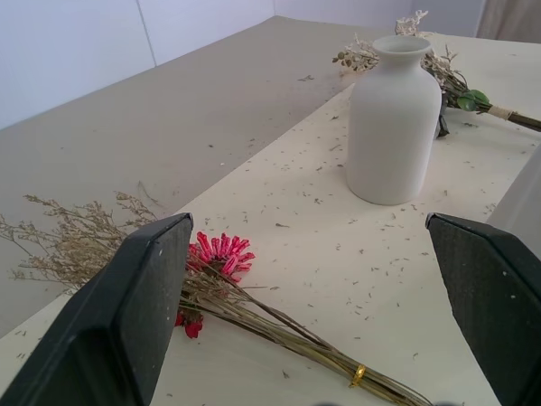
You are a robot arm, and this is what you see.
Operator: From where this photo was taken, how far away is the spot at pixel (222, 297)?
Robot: 0.240 meters
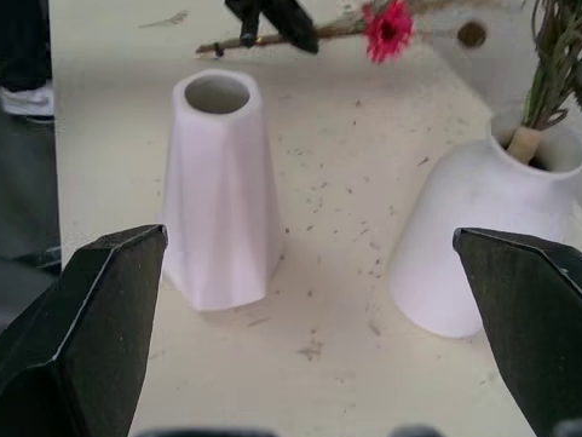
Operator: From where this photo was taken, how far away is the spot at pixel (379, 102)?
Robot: 0.463 meters
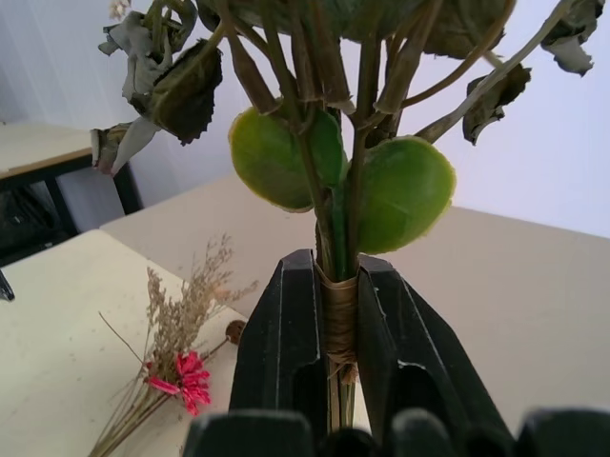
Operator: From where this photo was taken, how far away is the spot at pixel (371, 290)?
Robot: 0.078 meters
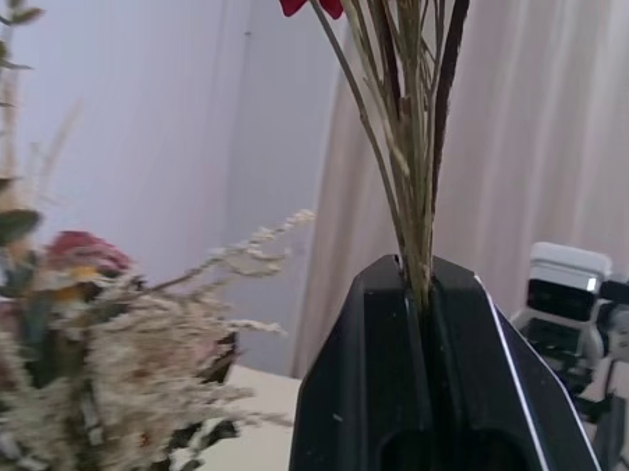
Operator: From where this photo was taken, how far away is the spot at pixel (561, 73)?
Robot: 1.252 meters
